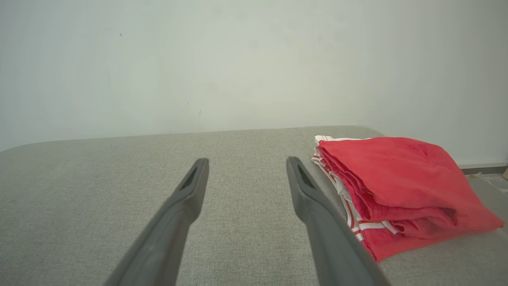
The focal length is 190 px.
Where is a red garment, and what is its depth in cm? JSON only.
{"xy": [401, 175], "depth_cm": 22.9}
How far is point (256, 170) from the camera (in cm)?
33.6
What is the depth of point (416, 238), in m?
0.217
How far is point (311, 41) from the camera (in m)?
0.556
